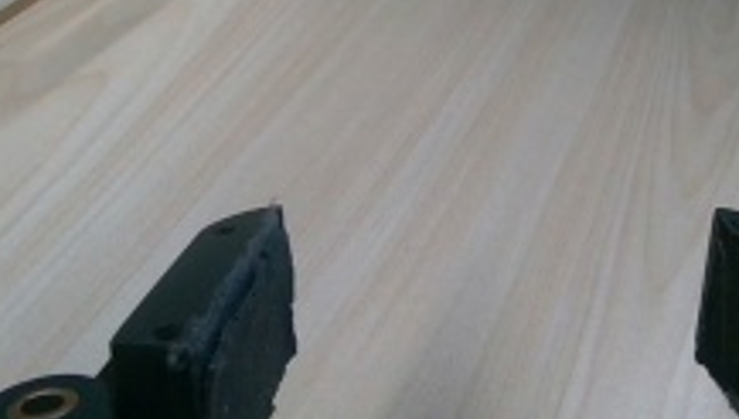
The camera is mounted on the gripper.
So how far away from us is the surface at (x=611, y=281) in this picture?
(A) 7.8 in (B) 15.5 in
(A)

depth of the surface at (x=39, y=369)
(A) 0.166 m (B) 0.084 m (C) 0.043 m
(A)

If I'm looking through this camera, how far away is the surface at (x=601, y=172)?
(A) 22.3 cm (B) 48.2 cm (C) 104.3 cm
(A)

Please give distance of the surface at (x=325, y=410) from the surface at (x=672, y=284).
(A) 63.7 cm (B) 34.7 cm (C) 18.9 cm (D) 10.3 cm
(D)

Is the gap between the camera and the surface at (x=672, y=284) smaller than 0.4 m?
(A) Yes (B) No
(A)

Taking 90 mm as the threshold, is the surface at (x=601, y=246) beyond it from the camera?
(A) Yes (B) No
(A)

